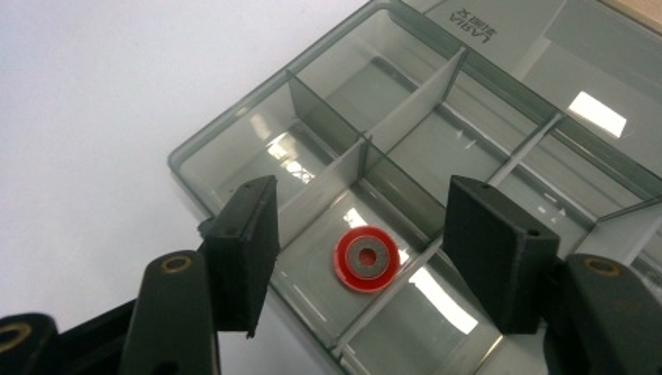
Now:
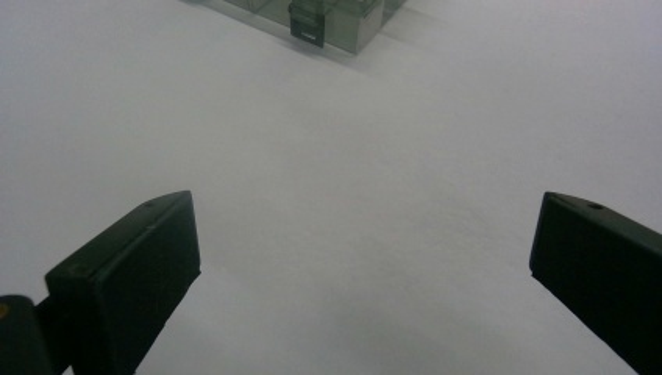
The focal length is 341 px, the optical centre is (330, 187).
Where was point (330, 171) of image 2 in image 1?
out of view
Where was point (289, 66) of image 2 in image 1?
out of view
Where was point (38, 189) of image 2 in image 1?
out of view
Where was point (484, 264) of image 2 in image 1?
out of view
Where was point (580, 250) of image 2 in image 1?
on the gripper
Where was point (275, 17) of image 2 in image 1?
out of view
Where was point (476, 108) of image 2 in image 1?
out of view
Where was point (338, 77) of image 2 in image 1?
out of view
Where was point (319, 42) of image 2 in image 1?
out of view
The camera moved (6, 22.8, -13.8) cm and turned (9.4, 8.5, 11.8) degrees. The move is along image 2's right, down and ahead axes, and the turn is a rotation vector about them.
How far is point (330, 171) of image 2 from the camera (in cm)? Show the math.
Same point in image 1: out of view, so can't triangulate
Depth ≈ 19.9 cm
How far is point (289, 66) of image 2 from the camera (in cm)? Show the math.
Same point in image 1: out of view, so can't triangulate
Depth ≈ 24.3 cm
